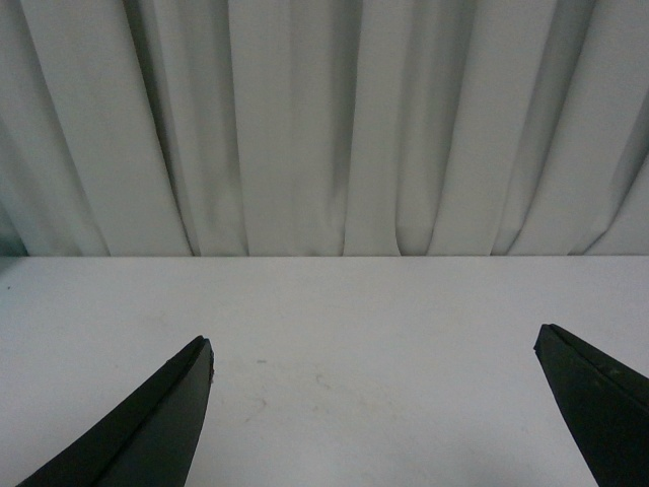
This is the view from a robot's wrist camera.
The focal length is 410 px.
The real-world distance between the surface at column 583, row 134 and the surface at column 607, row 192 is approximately 8.9 cm.
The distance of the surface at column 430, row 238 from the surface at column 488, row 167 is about 12.8 cm.
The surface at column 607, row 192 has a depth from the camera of 49.3 cm.
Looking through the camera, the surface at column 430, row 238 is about 55.9 cm away.
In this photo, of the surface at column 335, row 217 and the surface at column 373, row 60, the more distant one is the surface at column 335, row 217.
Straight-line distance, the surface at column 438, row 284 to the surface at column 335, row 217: 16.4 cm.
